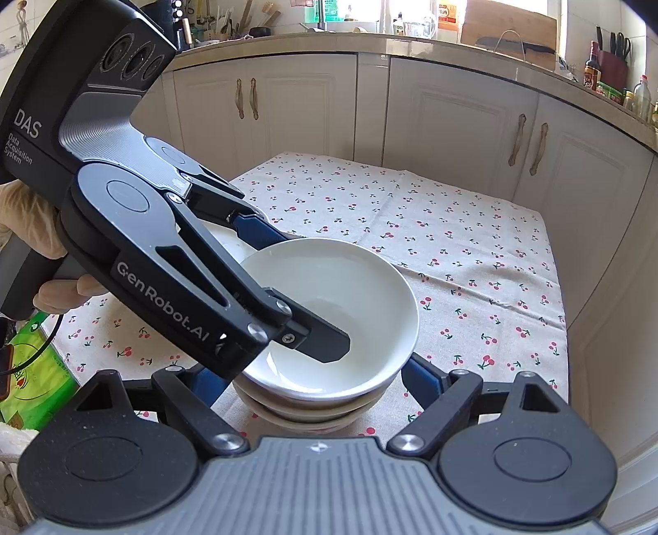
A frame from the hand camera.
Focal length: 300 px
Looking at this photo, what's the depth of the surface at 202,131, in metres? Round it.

About 1.00 metres.

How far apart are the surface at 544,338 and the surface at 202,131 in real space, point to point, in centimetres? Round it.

About 119 centimetres.

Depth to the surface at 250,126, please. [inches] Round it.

About 36 inches.

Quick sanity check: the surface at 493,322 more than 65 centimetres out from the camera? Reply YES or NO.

NO.

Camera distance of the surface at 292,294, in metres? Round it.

About 0.19 metres.

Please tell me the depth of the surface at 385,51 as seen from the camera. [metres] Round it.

About 0.55 metres.

